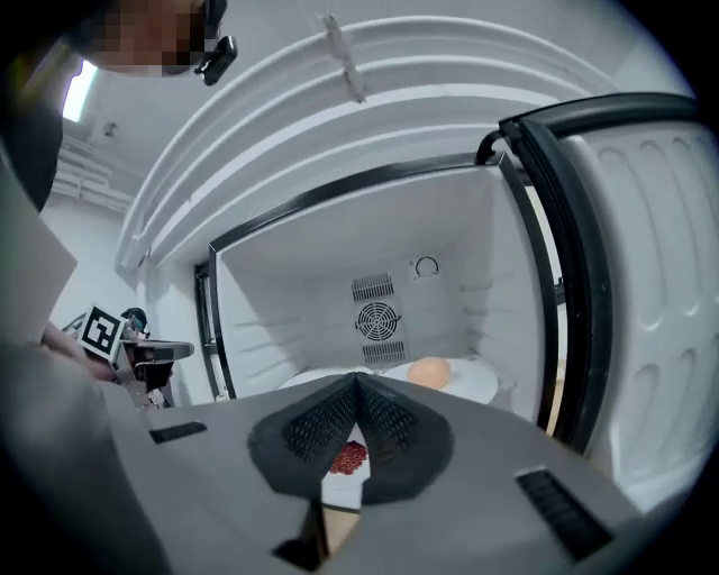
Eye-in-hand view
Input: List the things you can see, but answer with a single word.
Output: Appliance
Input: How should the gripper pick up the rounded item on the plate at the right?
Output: Close the jaws gently around its sides and lift it slowly.
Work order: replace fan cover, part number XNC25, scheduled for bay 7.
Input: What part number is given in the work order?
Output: The part number is XNC25.
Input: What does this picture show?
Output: A gripper's view into an open white fridge or freezer compartment, with pale plates and a round orange-tan item inside.
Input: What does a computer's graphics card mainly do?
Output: Renders images for display
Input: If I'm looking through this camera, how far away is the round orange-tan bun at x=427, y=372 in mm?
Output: about 184 mm
